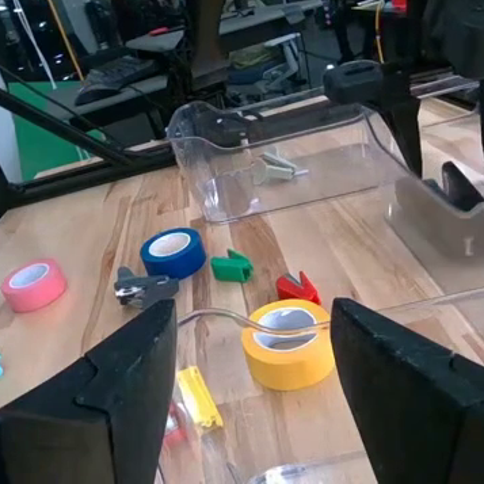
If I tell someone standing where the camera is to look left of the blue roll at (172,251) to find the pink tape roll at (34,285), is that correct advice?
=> Yes.
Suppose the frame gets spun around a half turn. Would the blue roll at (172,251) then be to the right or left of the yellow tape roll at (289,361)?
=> Right.
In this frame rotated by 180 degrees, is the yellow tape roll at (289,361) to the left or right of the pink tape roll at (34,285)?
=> Left.
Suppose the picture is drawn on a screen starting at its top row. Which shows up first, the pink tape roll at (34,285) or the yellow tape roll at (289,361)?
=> The pink tape roll.
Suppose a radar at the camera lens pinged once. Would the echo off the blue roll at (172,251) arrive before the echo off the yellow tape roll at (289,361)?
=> No.
